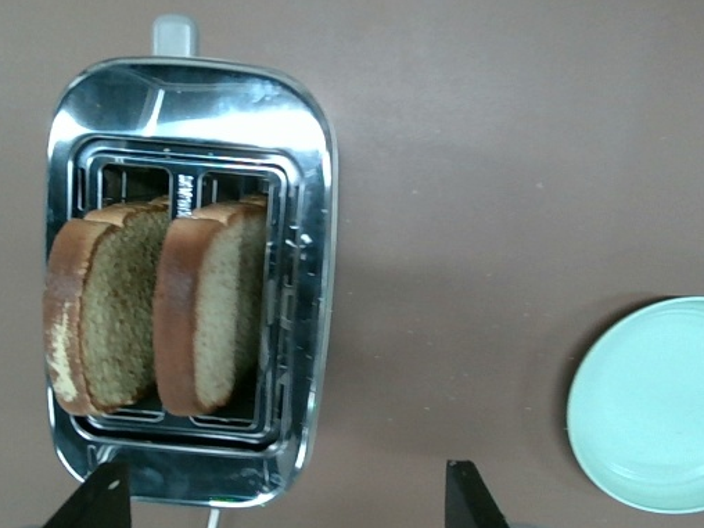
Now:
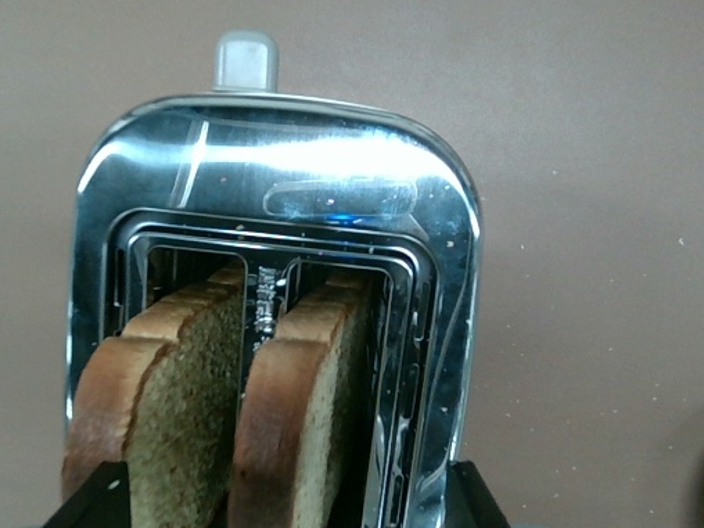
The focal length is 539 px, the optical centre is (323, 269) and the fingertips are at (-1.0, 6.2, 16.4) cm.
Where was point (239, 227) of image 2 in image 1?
[165, 150]
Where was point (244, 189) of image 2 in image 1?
[167, 121]
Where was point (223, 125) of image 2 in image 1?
[151, 77]
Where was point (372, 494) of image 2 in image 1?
[265, 342]
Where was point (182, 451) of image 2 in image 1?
[128, 311]
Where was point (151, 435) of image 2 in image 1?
[104, 285]
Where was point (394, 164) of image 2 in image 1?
[268, 102]
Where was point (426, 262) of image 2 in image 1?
[294, 170]
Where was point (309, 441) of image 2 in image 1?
[211, 284]
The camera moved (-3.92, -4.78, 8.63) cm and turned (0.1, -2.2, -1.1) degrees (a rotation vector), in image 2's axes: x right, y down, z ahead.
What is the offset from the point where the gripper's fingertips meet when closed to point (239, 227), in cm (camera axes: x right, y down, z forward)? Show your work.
Same point in image 1: (165, 150)
Lens distortion: small
Corrected for the turn = (165, 150) rotated by (-0.1, 2.2, 1.1) degrees = (190, 149)
Disparity in y = 149 − 227 = -78 px
Pixels from centre = 149 − 269 = -120 px
Depth = (focal length × move down − pixels from centre × move ahead) / disparity = (539 × (-4.78) − (-120) × 8.63) / (-78) = (-2576.42 − (-1035.6)) / (-78) = -1540.82 / (-78) = 19.8 cm
Right of the camera = (x − centre x) × depth / focal length = (239 − 323) × 19.8 / 539 = -3.1 cm
Down from the camera = (y − centre y) × depth / focal length = (227 − 269) × 19.8 / 539 = -1.5 cm
From the fingertips = (right, down, depth) − fingertips = (-3.1, -1.5, 19.8) − (-1.0, 6.2, 16.4) = (-2.1, -7.7, 3.4) cm
Would the fingertips close on that exact spot? no
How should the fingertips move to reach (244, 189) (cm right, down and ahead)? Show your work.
Same point in image 1: (167, 121)
Lens distortion: small
Corrected for the turn = (167, 121) rotated by (-0.1, 2.2, 1.1) degrees = (192, 121)
Disparity in y = 121 − 189 = -68 px
Pixels from centre = 121 − 269 = -148 px
Depth = (focal length × move down − pixels from centre × move ahead) / disparity = (539 × (-4.78) − (-148) × 8.63) / (-68) = (-2576.42 − (-1277.24)) / (-68) = -1299.18 / (-68) = 19.1 cm
Right of the camera = (x − centre x) × depth / focal length = (244 − 323) × 19.1 / 539 = -2.8 cm
Down from the camera = (y − centre y) × depth / focal length = (189 − 269) × 19.1 / 539 = -2.8 cm
From the fingertips = (right, down, depth) − fingertips = (-2.8, -2.8, 19.1) − (-1.0, 6.2, 16.4) = (-1.8, -9.0, 2.7) cm
Would the fingertips close on that exact spot? no
